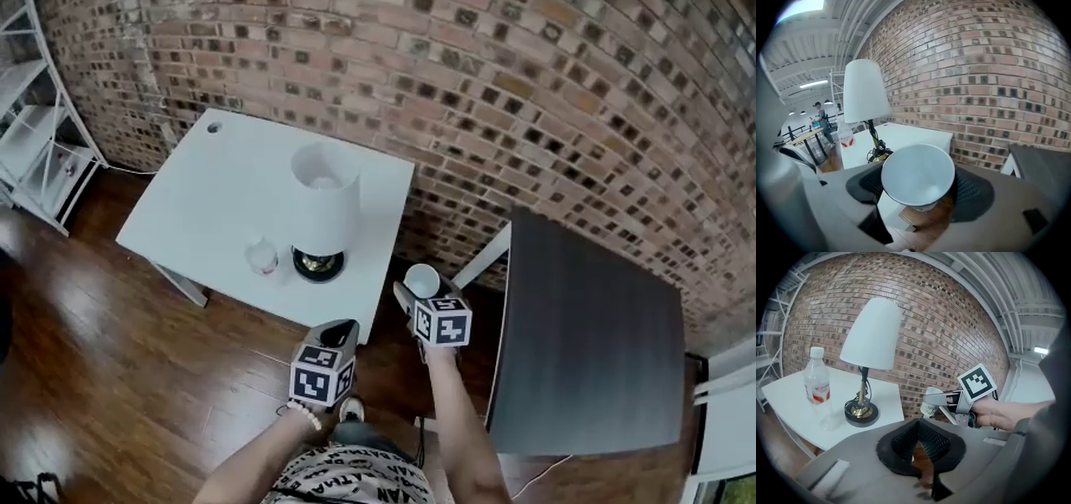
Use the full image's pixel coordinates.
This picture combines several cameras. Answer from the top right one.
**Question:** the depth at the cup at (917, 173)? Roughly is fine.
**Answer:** Along the camera's viewing axis, the cup at (917, 173) is 8 cm out.

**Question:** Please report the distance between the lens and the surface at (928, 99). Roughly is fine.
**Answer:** From the lens, the surface at (928, 99) is about 56 cm away.

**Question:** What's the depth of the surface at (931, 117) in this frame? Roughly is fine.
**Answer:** The distance from the camera to the surface at (931, 117) is 59 cm.

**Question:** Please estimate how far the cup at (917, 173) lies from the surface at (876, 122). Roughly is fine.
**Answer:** distance from the cup at (917, 173) to the surface at (876, 122) is roughly 142 cm

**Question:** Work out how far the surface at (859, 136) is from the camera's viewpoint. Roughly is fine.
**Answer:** The camera is separated from the surface at (859, 136) by 63 cm.

